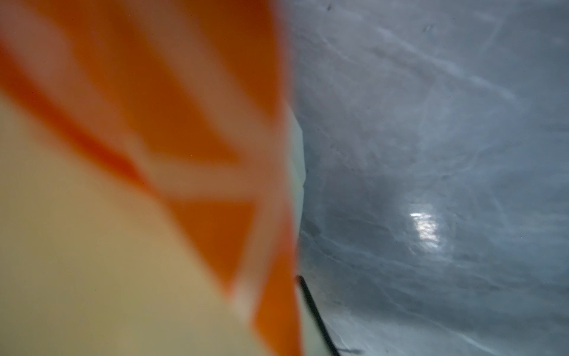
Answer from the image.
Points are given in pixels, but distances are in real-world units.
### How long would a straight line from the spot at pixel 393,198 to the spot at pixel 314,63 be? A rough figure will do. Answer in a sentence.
That's roughly 66mm.

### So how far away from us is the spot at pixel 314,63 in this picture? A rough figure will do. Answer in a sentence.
I'd estimate 89mm.

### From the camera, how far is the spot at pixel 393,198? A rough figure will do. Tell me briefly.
Somewhere near 88mm.

